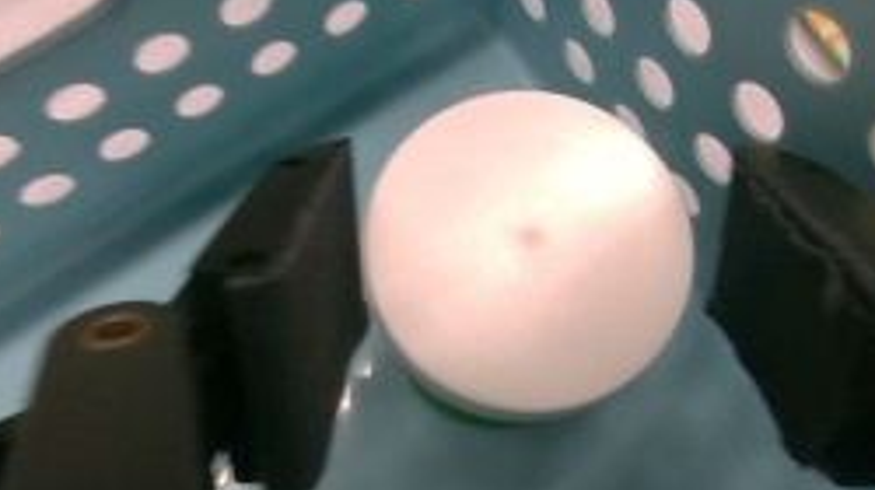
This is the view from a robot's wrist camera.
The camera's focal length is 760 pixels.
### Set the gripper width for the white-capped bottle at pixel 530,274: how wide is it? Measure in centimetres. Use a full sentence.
From the image, the width of the white-capped bottle at pixel 530,274 is estimated at 3.9 centimetres.

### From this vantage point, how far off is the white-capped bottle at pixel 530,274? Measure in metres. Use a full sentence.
The white-capped bottle at pixel 530,274 has a depth from the camera of 0.089 metres.

